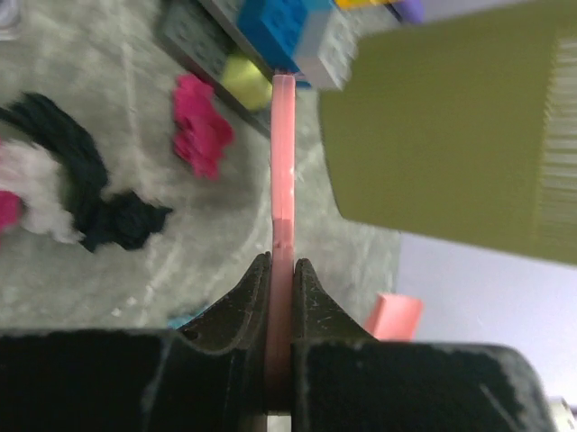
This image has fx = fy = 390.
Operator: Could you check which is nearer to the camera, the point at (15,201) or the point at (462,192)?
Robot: The point at (15,201).
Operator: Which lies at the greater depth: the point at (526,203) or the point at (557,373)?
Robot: The point at (557,373).
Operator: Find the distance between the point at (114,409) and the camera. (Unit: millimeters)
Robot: 31 mm.
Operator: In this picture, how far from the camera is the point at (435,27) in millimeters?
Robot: 339 mm.
